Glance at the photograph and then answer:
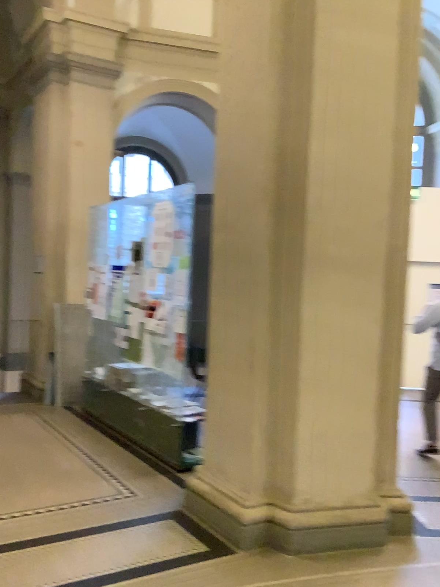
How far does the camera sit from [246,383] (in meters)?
3.61

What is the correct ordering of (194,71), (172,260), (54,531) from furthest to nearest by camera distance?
(172,260)
(194,71)
(54,531)

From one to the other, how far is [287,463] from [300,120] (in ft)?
6.79

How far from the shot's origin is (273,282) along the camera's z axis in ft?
11.8

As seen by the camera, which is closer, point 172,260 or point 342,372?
point 342,372

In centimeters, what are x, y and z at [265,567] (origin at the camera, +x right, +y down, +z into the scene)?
(25, 152, 324)

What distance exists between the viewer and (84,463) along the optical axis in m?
4.75

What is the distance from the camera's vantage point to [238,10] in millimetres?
3606

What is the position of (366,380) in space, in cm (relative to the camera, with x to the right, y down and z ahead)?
(96, 57, 384)

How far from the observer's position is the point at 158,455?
487cm

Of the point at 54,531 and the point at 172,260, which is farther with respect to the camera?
the point at 172,260

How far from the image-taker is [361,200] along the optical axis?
369cm

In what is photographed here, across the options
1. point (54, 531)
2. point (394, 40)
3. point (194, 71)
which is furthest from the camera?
point (194, 71)

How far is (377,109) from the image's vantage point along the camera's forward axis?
3726 mm

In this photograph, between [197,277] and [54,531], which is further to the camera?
[197,277]

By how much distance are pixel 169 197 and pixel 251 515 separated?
262 cm

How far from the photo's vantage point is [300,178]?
3.53 metres

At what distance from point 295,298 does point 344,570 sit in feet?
5.10

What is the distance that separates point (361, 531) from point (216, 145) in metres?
2.60

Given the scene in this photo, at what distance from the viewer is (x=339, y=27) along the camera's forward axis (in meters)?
3.57

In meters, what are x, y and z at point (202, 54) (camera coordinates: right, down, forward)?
(-0.12, -1.65, 4.05)

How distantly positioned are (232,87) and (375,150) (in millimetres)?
975

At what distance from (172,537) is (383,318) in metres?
1.93
